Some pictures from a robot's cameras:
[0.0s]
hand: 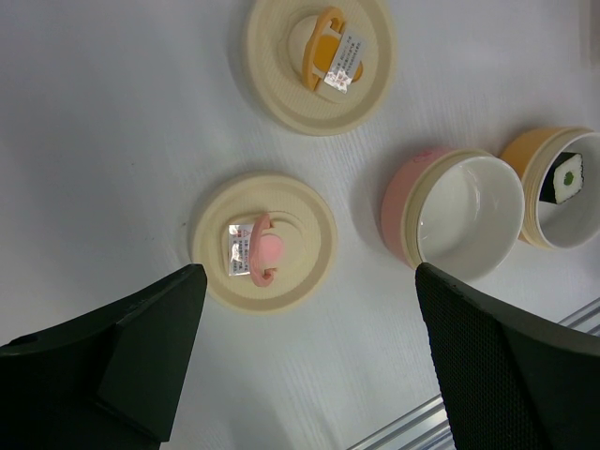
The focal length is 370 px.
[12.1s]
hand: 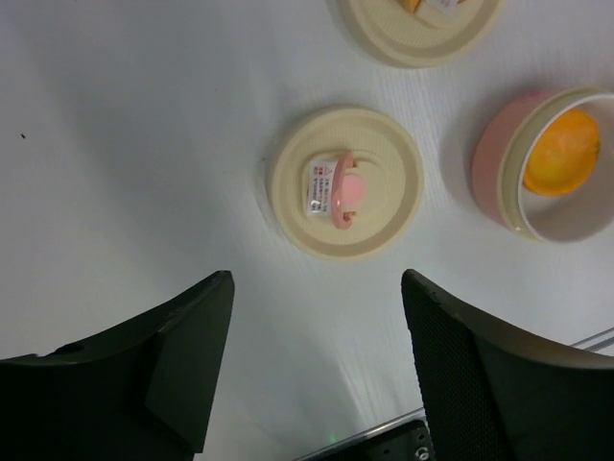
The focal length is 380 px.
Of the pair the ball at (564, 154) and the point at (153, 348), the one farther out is the ball at (564, 154).
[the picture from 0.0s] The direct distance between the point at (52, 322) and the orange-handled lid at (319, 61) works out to 27 cm.
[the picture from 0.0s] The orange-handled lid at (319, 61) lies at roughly 26 cm from the camera.
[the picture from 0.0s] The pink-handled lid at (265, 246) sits 28 cm from the camera.
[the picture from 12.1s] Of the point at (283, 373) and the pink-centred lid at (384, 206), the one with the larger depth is the point at (283, 373).
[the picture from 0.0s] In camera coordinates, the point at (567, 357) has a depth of 6 cm.
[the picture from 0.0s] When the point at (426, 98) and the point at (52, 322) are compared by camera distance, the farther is the point at (426, 98).
